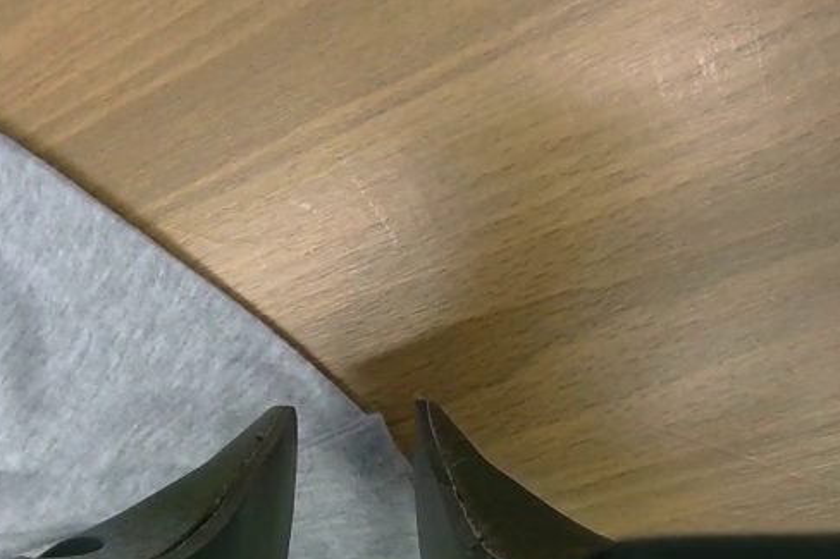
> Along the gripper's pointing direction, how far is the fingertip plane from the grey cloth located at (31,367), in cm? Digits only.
3.2
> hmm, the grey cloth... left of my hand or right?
left
